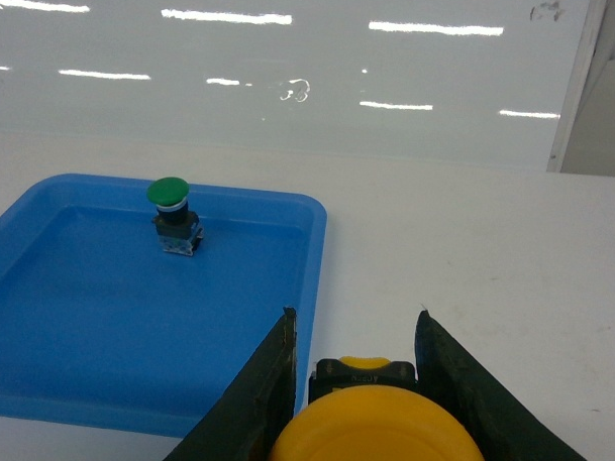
Q1. How far away does pixel column 512, row 17 sit from the point where this was shot? Reply in plain English.
A1. The camera is separated from pixel column 512, row 17 by 20.9 inches.

Q2. how much behind the yellow-capped pushbutton at column 378, row 433 is pixel column 544, row 320
Reply in plain English.
A2. Measured from the camera, pixel column 544, row 320 sits behind the yellow-capped pushbutton at column 378, row 433 by 12.4 inches.

Q3. what is distance of pixel column 283, row 337 to the camera
Reply in plain English.
A3. The depth of pixel column 283, row 337 is 3.4 inches.

Q4. Which is at less depth: pixel column 275, row 118 or pixel column 281, row 419? Reply in plain English.
A4. Depth-wise, of pixel column 275, row 118 and pixel column 281, row 419, the nearer is pixel column 281, row 419.

Q5. Find which of pixel column 392, row 142 and pixel column 530, row 357 lies farther from the camera. Reply in plain English.
A5. Of pixel column 392, row 142 and pixel column 530, row 357, the camera is farther from pixel column 392, row 142.

Q6. How far would I have to move to get from pixel column 283, row 337 to the yellow-capped pushbutton at column 378, row 433 in a straight line? Reply in plain English.
A6. A straight line from pixel column 283, row 337 to the yellow-capped pushbutton at column 378, row 433 would be 1.2 inches long.

Q7. How far from pixel column 281, row 419 is pixel column 512, row 17? Reply in plain English.
A7. Measured point to point, pixel column 512, row 17 and pixel column 281, row 419 are 24.5 inches apart.

